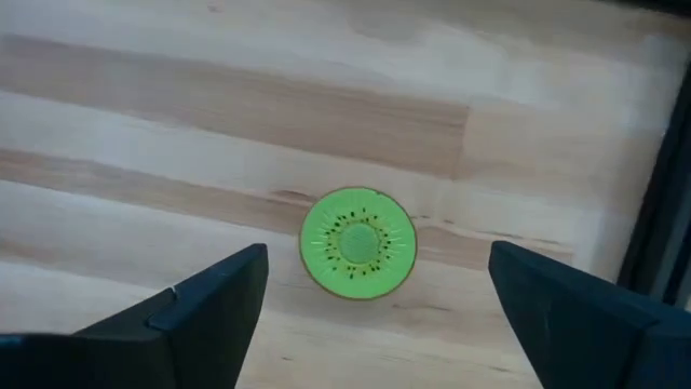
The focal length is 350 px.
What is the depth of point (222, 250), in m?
0.18
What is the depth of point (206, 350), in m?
0.07
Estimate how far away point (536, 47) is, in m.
0.17
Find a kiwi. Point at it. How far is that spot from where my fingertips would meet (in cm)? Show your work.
Where the fingertips would meet: pixel (386, 254), depth: about 10.9 cm
Kiwi: pixel (358, 242), depth: about 14.7 cm
Ahead = object depth - fingertip depth = 14.7 - 10.9 = 3.8 cm
Right of the fingertips: about -0.8 cm
Down from the fingertips: about 0.2 cm
Straight-line distance = sqrt(ahead^2 + right^2 + down^2) = sqrt(3.8^2 + (-0.8)^2 + 0.2^2) = 3.9 cm
